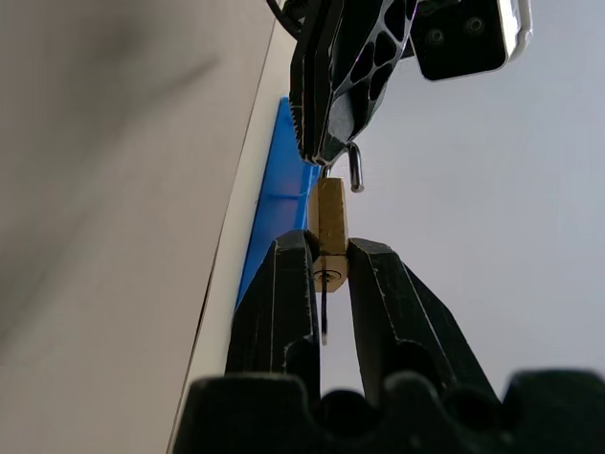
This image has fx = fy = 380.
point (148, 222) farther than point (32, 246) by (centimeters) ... 6.9
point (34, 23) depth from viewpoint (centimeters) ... 12.0
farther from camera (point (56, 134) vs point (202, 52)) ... point (202, 52)
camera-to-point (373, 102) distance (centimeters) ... 11.4
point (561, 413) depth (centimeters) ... 5.1
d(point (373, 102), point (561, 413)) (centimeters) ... 9.0
